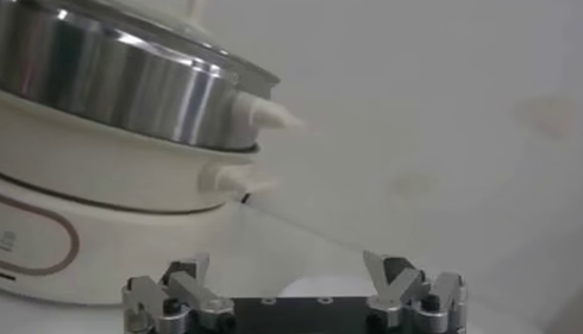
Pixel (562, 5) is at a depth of 23.5in.
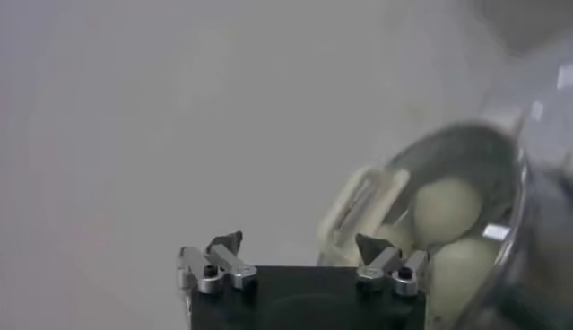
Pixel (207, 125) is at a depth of 23.5in.
